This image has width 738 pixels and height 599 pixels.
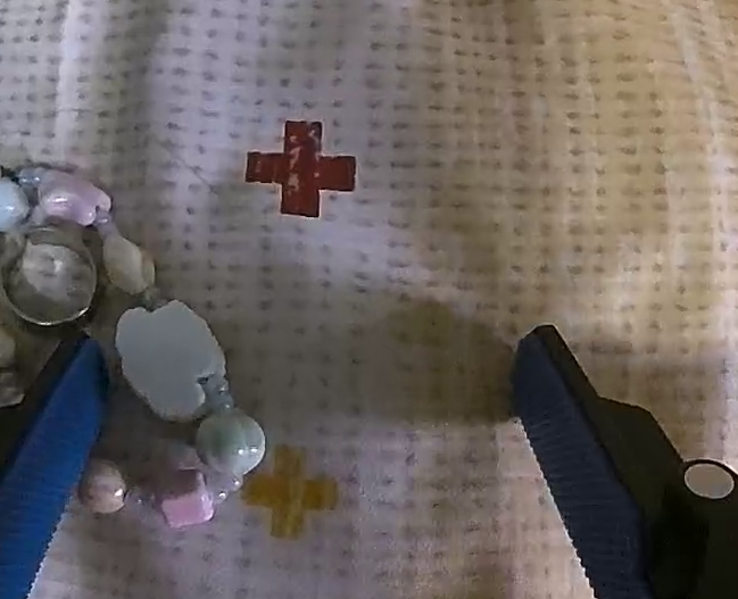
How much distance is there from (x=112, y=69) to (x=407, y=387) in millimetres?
84

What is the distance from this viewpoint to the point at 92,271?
11.9 cm

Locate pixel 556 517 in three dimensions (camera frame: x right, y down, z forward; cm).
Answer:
(3.2, 3.8, 11.2)

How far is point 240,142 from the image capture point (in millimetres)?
124

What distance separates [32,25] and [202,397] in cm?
8.9

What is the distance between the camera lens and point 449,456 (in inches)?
4.48

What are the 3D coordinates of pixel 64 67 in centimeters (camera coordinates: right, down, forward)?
(-6.3, -4.6, 12.8)

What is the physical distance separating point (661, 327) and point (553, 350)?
2.8cm

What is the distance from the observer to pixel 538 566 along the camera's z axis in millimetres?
110

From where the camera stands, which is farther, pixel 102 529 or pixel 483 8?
pixel 483 8

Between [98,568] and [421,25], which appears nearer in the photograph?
[98,568]

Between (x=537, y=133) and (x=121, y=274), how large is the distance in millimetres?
80

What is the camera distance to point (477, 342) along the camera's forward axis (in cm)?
11.8

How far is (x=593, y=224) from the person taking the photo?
4.82 inches

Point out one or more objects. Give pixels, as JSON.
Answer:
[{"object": "silver ring", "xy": [51, 283]}, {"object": "pastel stone bracelet", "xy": [107, 326]}]

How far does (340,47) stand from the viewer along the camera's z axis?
0.421 ft

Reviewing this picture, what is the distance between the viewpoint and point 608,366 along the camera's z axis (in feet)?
0.386
